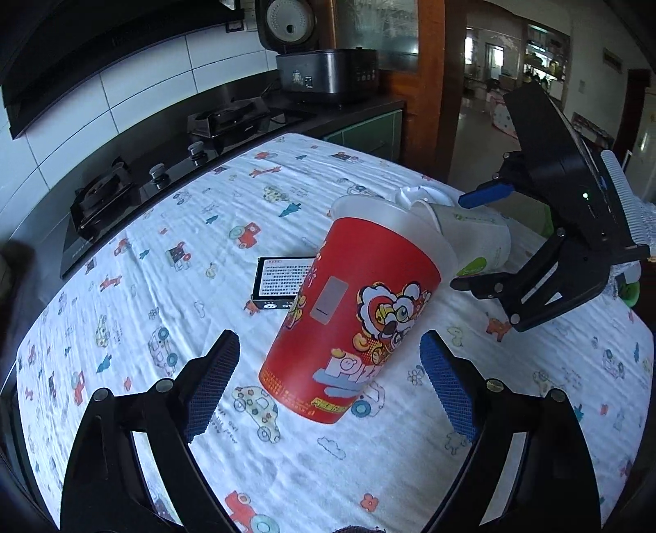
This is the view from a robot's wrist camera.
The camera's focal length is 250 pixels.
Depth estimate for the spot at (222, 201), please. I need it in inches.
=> 12.7 inches
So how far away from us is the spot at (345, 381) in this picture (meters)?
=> 0.114 meters
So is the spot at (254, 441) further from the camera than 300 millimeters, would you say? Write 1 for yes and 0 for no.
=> 0
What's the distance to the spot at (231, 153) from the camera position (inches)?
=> 18.6 inches
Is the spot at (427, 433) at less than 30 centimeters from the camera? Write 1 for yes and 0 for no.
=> 1
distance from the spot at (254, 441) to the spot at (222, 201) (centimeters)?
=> 29.6 centimeters
